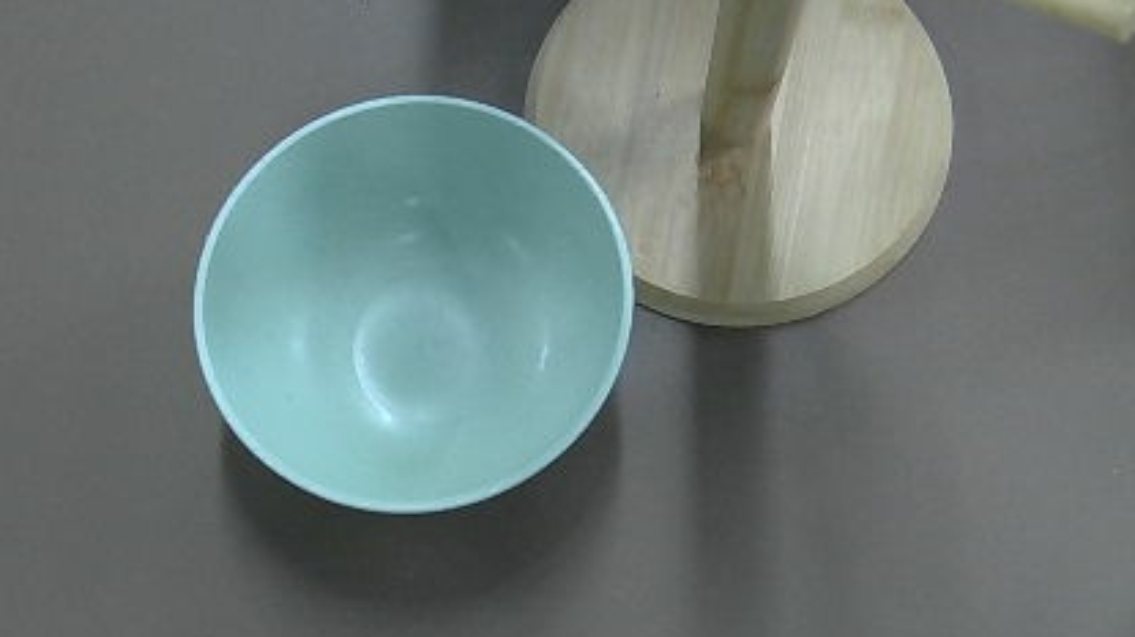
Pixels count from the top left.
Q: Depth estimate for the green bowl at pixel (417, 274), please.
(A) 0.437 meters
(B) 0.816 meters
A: (A) 0.437 meters
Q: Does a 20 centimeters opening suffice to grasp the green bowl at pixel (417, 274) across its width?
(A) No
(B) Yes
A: (B) Yes
